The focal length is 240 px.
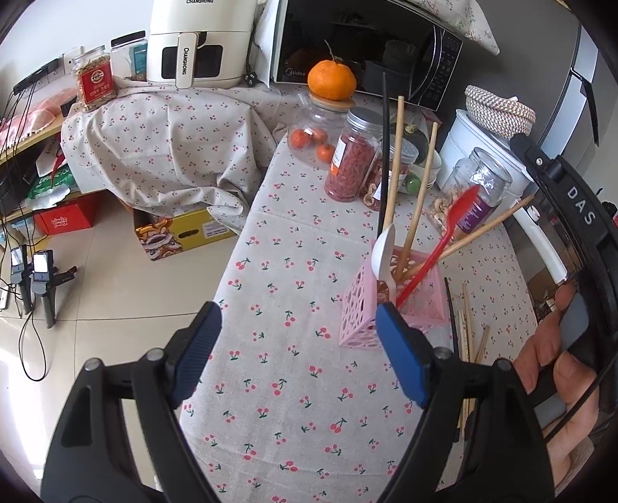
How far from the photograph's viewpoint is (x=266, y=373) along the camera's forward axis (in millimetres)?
217

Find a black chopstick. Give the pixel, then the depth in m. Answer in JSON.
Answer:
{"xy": [384, 154], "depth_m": 0.159}

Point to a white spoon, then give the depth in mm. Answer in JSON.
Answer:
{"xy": [386, 252], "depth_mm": 179}

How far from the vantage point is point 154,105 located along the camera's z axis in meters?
0.340

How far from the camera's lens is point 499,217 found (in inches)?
6.46

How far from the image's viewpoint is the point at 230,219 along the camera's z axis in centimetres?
56.9

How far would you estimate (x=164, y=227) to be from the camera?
0.512 metres

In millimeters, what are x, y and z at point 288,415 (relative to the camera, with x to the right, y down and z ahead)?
(-18, 161, 194)

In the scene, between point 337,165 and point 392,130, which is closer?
point 337,165

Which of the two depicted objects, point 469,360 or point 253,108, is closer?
point 469,360

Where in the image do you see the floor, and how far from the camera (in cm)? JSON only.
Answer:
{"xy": [113, 295], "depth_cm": 48.9}

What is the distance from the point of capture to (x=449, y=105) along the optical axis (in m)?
0.591

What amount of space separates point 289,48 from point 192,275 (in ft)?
1.916

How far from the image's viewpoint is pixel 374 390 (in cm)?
22.3

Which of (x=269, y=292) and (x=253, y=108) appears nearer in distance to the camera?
(x=269, y=292)

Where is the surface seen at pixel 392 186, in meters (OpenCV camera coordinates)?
(0.063, -0.048, 0.167)

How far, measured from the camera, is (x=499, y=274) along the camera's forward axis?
1.215ft

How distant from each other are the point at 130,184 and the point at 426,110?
0.895 metres

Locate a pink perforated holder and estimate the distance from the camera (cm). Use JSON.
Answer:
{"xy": [358, 310], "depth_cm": 21.4}

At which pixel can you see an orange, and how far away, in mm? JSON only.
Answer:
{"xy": [332, 81], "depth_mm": 306}

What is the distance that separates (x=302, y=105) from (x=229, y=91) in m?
0.161

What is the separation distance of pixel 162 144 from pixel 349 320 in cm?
47.6

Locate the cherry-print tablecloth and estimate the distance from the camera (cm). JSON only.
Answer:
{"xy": [276, 372], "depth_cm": 21.9}
